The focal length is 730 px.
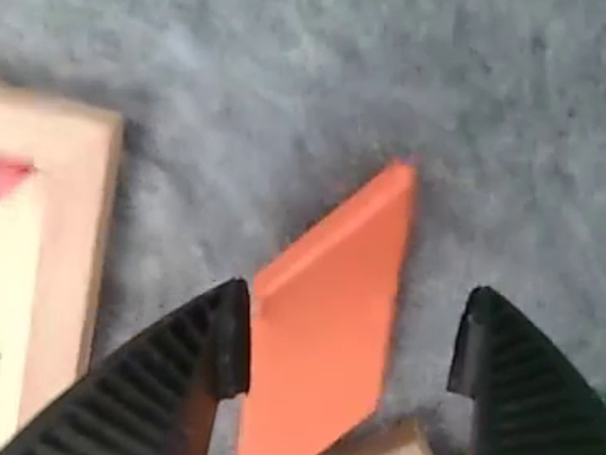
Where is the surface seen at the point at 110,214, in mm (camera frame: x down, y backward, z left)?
(-2, -134, 35)

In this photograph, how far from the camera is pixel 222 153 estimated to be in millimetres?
134

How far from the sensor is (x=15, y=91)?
0.129 meters

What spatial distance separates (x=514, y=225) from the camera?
0.139m

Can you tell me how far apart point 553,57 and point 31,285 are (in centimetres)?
10.5

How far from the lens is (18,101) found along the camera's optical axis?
0.121 metres

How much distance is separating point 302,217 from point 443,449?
5.9 centimetres

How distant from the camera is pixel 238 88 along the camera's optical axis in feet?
0.424

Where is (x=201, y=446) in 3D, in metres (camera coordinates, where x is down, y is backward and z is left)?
(0.031, -0.106, 0.014)

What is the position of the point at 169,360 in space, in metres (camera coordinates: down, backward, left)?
(0.019, -0.104, 0.019)

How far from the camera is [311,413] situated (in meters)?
0.140

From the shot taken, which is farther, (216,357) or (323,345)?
(323,345)

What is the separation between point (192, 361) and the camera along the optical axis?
10.5cm

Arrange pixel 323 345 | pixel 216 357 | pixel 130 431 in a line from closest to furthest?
pixel 130 431 < pixel 216 357 < pixel 323 345

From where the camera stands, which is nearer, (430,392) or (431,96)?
(431,96)

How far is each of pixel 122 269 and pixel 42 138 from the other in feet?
0.102

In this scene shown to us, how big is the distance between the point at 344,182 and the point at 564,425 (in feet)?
0.192

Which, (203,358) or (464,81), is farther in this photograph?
(464,81)

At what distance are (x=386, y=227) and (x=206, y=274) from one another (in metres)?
0.037

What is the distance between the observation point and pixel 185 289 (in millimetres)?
143

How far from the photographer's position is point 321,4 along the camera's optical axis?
0.124 m

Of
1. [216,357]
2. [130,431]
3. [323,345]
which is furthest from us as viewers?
[323,345]

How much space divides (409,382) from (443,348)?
10 mm
